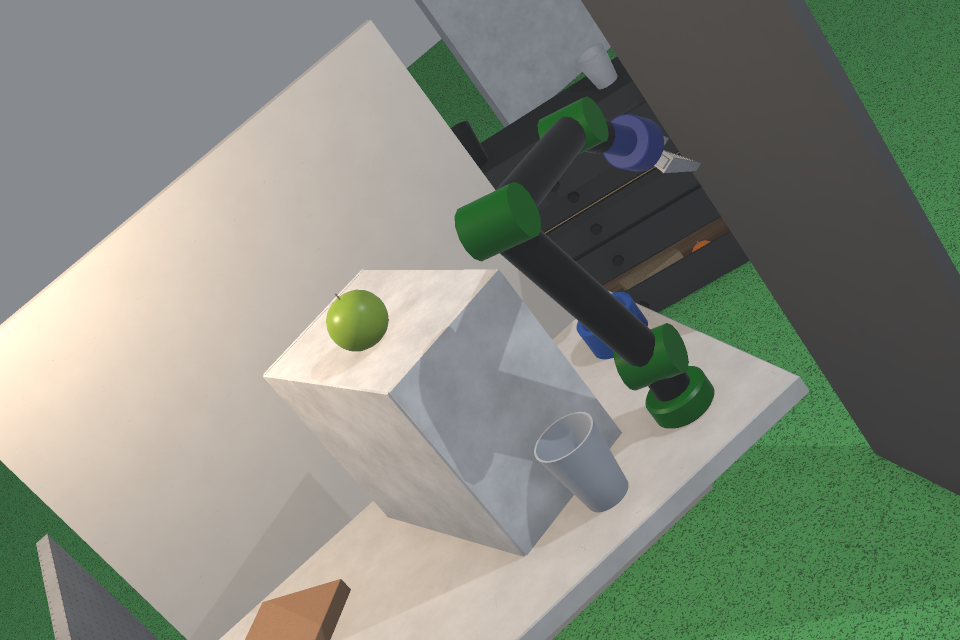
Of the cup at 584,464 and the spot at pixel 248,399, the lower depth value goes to the cup at 584,464.
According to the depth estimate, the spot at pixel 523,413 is 1.70 meters from the camera.
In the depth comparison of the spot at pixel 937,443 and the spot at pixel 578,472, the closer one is the spot at pixel 578,472.
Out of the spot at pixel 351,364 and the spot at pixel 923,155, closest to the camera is the spot at pixel 351,364.
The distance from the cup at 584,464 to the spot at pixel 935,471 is 0.86 meters.
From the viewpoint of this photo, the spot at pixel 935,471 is 2.23 meters away.
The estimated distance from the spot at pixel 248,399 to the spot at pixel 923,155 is 1.71 meters.
